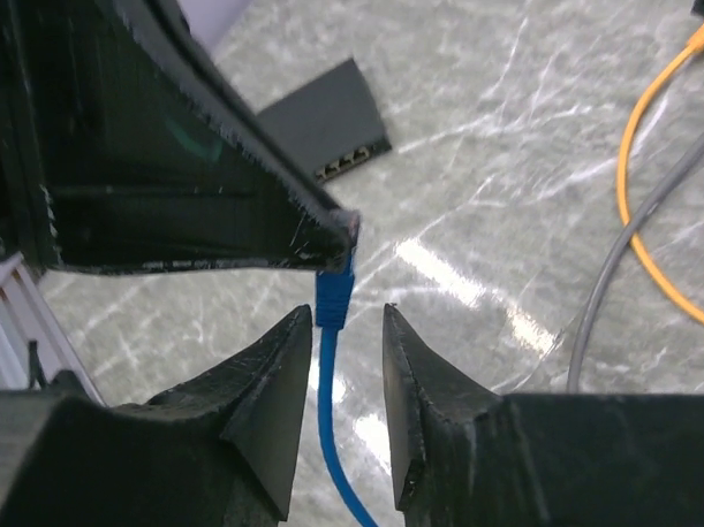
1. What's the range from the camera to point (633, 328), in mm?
282 millimeters
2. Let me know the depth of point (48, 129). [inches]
4.2 inches
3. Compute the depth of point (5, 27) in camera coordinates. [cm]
9.6 centimeters
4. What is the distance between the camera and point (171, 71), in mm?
108 millimeters
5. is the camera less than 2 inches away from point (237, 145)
Nope
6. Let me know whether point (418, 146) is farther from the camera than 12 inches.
Yep
